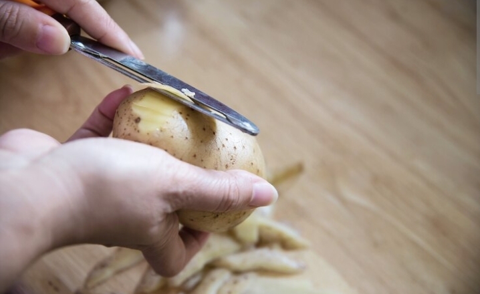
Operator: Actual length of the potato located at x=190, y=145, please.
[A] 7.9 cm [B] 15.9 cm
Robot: A
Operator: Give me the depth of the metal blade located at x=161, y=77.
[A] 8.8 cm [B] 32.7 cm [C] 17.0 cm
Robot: B
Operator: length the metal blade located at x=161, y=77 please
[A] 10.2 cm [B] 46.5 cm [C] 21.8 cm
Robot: A
